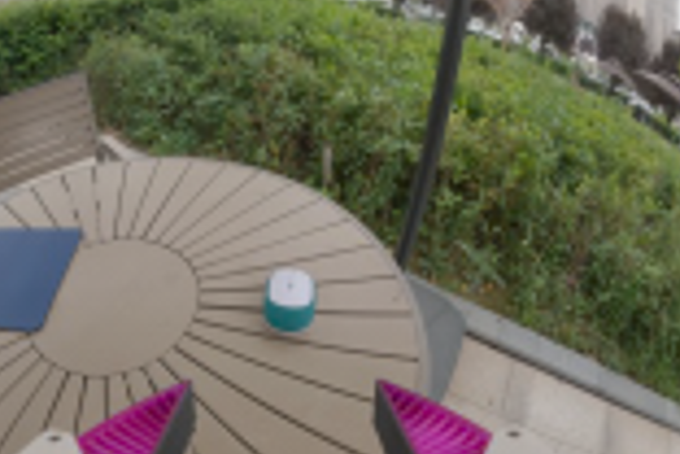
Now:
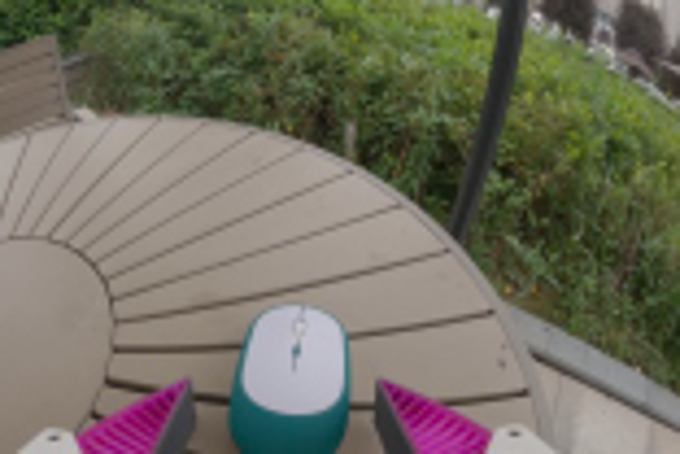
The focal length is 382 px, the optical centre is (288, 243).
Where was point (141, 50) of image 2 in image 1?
[141, 75]
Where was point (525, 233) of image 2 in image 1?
[480, 240]
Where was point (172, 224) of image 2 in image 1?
[220, 231]
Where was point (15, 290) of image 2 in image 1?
[131, 267]
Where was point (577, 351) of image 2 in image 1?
[529, 340]
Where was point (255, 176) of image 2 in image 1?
[263, 203]
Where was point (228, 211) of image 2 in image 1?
[251, 224]
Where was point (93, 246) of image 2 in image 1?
[176, 243]
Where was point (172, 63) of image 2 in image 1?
[169, 89]
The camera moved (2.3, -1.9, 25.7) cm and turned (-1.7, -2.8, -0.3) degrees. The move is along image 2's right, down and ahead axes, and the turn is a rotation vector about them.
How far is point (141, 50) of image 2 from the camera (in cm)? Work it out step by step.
Same point in image 1: (141, 75)
Lens distortion: too large to triangulate
Depth by eye ≈ 200.9 cm
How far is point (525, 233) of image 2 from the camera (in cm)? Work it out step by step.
Same point in image 1: (480, 240)
Lens distortion: too large to triangulate
Depth by eye ≈ 120.5 cm
